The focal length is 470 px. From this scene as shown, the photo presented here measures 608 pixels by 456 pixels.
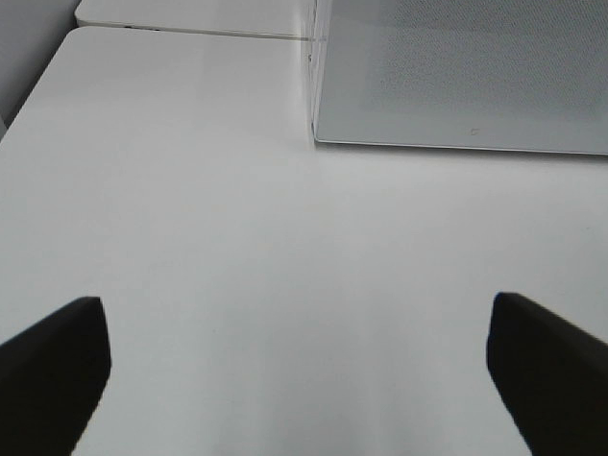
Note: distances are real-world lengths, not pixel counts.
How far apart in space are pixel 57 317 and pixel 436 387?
32.7 cm

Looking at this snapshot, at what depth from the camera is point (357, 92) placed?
0.47 meters

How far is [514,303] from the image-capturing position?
11.1 centimetres

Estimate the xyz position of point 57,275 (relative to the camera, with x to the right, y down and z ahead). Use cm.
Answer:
(-21.5, 4.1, 41.9)

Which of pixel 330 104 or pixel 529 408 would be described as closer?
pixel 529 408

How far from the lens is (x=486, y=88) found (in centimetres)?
46.9

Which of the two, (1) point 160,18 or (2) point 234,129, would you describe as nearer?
(2) point 234,129

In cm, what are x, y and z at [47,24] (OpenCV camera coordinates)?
(-34.9, -27.8, 63.9)

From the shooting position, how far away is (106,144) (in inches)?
20.70

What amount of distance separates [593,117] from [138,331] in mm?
490

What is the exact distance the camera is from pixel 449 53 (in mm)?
439

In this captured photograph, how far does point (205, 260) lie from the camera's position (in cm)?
43.6

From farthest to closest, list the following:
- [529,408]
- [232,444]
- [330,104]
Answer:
[330,104], [232,444], [529,408]

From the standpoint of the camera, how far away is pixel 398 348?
0.39 metres

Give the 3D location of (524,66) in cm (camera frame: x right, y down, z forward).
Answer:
(21.0, -15.4, 44.9)

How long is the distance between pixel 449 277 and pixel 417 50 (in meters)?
0.21

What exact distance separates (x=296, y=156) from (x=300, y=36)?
0.25 m

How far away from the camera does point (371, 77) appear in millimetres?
458

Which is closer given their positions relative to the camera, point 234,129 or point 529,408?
point 529,408

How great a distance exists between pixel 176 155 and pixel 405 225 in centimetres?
25.9

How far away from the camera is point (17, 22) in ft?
1.89

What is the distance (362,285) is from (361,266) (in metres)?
0.02

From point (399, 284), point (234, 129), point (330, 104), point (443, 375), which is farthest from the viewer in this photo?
point (234, 129)
